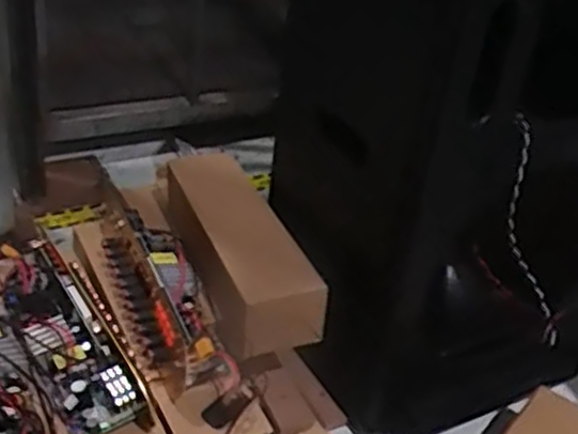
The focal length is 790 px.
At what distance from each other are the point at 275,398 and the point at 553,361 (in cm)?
35.9

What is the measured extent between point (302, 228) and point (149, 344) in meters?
0.198

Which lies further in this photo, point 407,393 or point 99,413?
point 407,393

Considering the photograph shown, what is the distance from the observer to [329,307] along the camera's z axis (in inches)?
33.32

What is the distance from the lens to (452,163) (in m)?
0.749

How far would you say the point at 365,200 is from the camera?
77.6 cm

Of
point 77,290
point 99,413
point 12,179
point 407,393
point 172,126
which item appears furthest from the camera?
point 172,126

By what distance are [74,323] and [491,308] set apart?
1.440ft

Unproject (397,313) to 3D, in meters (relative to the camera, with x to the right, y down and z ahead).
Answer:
(0.113, 0.100, 0.824)

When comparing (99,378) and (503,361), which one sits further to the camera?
(503,361)

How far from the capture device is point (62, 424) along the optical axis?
698 mm

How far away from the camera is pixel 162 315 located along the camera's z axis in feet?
2.556

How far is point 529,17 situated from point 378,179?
7.71 inches

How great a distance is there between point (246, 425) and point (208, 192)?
10.66 inches

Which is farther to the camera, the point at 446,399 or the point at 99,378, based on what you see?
the point at 446,399

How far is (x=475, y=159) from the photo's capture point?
75.2cm

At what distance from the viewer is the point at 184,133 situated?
1401 millimetres

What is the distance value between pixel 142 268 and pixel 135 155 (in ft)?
1.919

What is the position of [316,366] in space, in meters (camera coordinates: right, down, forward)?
(0.031, 0.165, 0.877)

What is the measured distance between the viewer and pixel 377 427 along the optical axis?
2.930ft

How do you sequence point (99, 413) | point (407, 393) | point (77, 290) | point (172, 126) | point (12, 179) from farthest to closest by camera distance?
point (172, 126), point (12, 179), point (407, 393), point (77, 290), point (99, 413)

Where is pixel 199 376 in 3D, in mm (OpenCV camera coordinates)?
(-85, 151, 749)

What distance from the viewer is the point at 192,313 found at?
2.707ft
